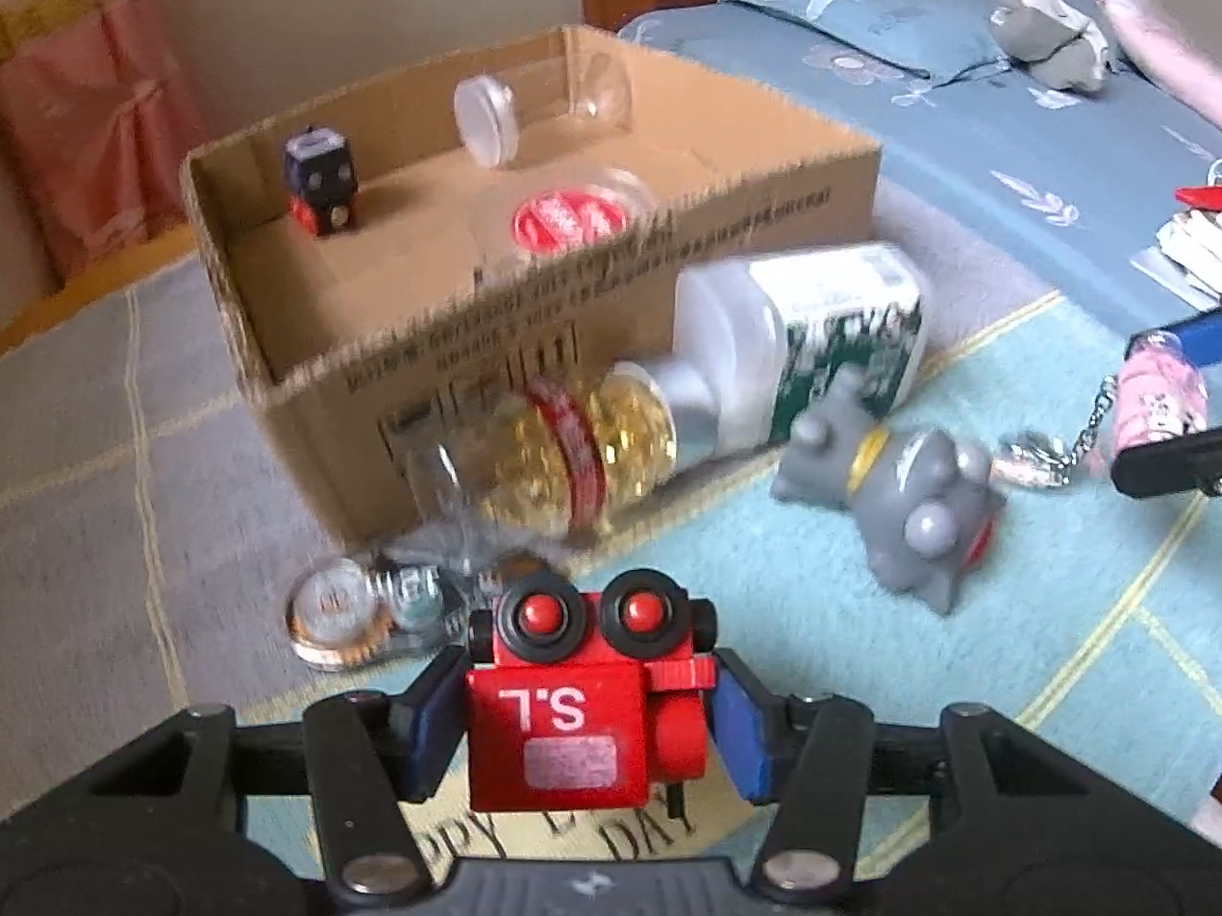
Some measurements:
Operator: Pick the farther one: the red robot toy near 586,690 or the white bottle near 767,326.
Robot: The white bottle is the more distant one.
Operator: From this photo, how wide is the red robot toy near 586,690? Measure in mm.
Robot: The red robot toy near 586,690: about 47 millimetres.
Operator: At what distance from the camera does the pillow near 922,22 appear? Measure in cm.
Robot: Close to 81.3 centimetres.
